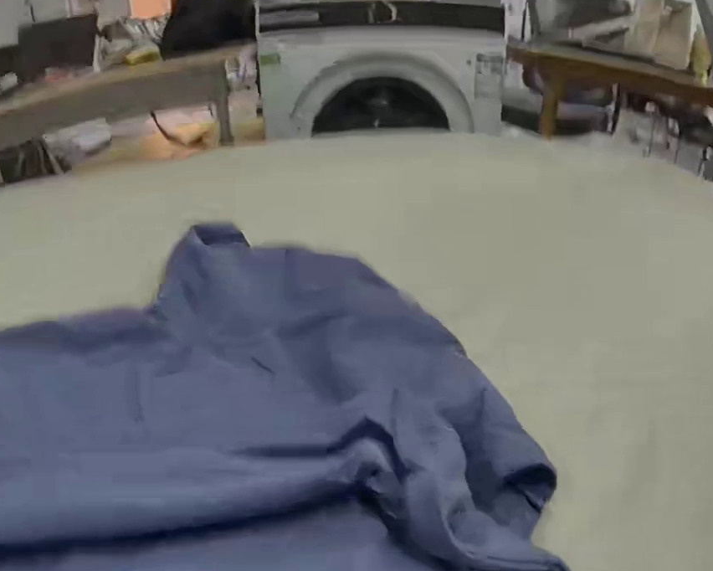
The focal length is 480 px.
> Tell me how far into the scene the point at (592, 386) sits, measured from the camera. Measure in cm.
25.8cm
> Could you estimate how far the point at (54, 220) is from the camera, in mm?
584mm
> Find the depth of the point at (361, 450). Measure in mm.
192mm
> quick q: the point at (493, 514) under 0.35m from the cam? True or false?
true
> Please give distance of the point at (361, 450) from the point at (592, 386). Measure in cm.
15.6cm
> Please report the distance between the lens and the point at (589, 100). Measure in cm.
183.7cm
